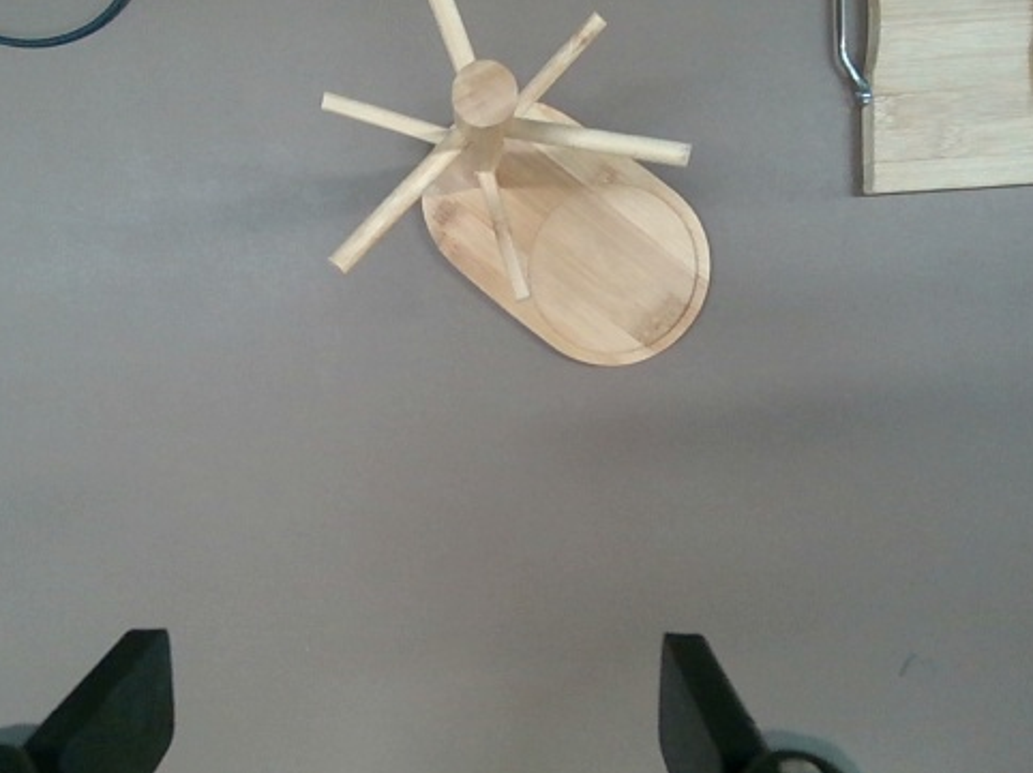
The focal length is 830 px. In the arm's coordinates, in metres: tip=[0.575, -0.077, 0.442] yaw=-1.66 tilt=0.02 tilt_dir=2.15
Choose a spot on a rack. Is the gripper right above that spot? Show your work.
Rack: pixel (483, 101)
Where the gripper would land: (461, 394)
Error right in the image ≈ 0.017 m
Error up in the image ≈ 0.145 m
Image right, in the arm's axes = (cos(yaw), sin(yaw)) = (cos(-1.66), sin(-1.66)) = (-0.089, -0.996)
Image up, in the arm's axes = (-sin(yaw), cos(yaw)) = (0.996, -0.089)
Move = error right × image right + error up × image up = 0.017 × (-0.089, -0.996) + 0.145 × (0.996, -0.089) = (0.143, -0.030) m
Goal = tip + move = (0.575, -0.077) + (0.143, -0.030) = (0.718, -0.107) m
Distance to move = √(0.143² + (-0.030)²) = 0.146 m
Lined up (within 0.02 m)? 0.146 ≥ 0.02, so no
